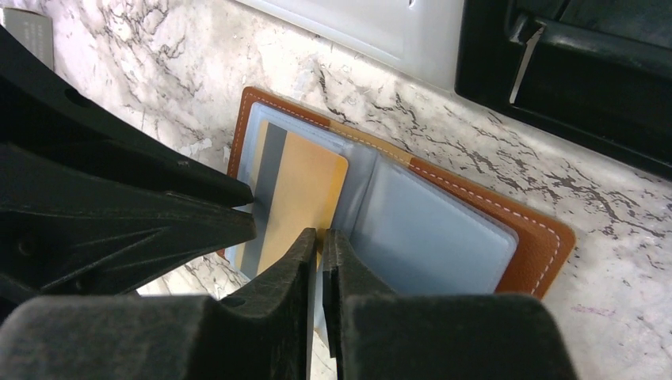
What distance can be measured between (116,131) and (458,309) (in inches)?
5.63

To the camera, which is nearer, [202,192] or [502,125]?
[502,125]

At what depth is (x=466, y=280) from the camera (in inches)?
4.90

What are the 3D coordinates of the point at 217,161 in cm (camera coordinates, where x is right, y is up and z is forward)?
(-7.3, 1.9, 20.6)

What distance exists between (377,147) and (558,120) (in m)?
0.07

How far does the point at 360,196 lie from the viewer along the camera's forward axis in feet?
0.47

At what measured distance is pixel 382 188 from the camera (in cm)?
13.9

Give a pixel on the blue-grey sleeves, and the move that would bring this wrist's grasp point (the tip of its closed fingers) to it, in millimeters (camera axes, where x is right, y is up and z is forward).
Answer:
(428, 229), offset (41, 4, -19)

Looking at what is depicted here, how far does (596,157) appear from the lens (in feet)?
0.34

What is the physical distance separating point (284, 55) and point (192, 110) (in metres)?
0.08

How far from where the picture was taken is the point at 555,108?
0.256 ft

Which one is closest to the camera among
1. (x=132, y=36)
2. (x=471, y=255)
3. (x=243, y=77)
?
(x=471, y=255)

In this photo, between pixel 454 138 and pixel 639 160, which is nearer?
pixel 639 160

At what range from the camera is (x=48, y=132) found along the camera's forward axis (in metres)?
0.12

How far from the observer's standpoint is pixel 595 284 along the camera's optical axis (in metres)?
0.11

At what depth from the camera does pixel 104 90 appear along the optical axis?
0.904 ft

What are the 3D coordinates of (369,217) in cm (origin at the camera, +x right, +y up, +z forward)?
(1.3, -1.0, 14.4)

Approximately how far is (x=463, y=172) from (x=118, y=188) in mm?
123
